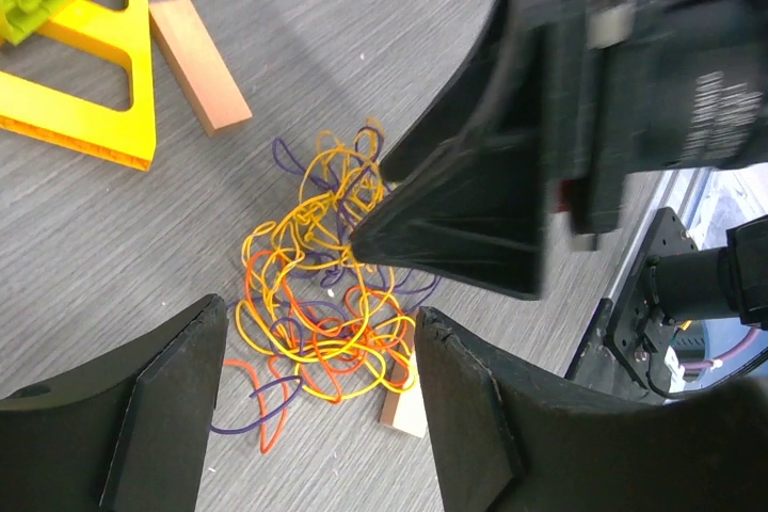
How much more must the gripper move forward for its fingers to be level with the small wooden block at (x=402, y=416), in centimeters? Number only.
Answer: 2.0
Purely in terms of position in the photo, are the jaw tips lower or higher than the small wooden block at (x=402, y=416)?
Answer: higher
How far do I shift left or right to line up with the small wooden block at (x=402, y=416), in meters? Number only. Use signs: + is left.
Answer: -0.047
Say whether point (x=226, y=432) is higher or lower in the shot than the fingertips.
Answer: lower
